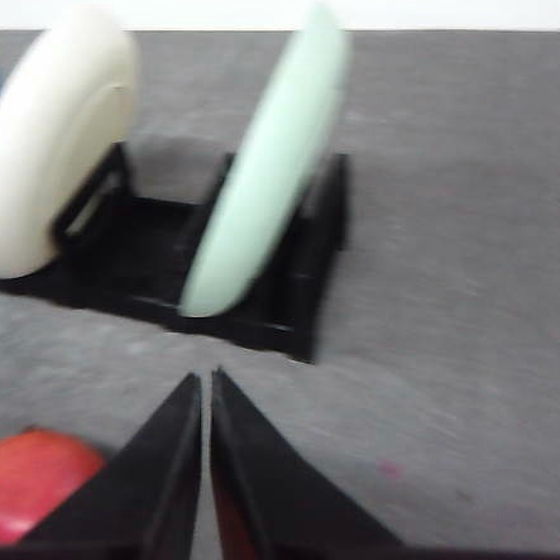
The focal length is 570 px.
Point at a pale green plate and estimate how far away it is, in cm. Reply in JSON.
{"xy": [298, 108], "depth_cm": 25.3}
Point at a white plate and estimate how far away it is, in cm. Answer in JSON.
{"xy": [65, 104], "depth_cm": 32.0}
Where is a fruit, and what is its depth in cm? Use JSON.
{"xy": [18, 478], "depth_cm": 25.6}
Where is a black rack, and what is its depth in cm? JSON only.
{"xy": [121, 266], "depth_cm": 43.8}
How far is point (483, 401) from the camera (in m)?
0.325
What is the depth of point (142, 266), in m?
0.435
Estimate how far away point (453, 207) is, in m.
0.439
